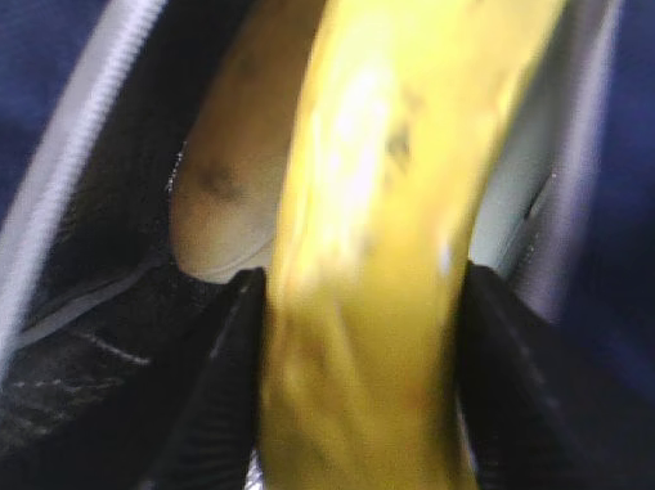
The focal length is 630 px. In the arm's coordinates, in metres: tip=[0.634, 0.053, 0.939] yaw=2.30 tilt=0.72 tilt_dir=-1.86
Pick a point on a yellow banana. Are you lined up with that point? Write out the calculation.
Yellow banana: at (390, 205)
Where the gripper would land if lowered straight down: (361, 312)
Error right in the image: about 0.017 m
Error up in the image: about 0.017 m
Image right, in the arm's axes = (cos(yaw), sin(yaw)) = (cos(2.30), sin(2.30)) = (-0.666, 0.746)
Image up, in the arm's axes = (-sin(yaw), cos(yaw)) = (-0.746, -0.666)
Move = error right * image right + error up * image up = 0.017 * (-0.666, 0.746) + 0.017 * (-0.746, -0.666) = (-0.024, 0.001) m
Goal = tip + move = (0.634, 0.053) + (-0.024, 0.001) = (0.610, 0.054) m
Distance to move = sqrt((-0.024)^2 + 0.001^2) = 0.024 m
Lined up (within 0.02 m)? 0.024 >= 0.02, so no
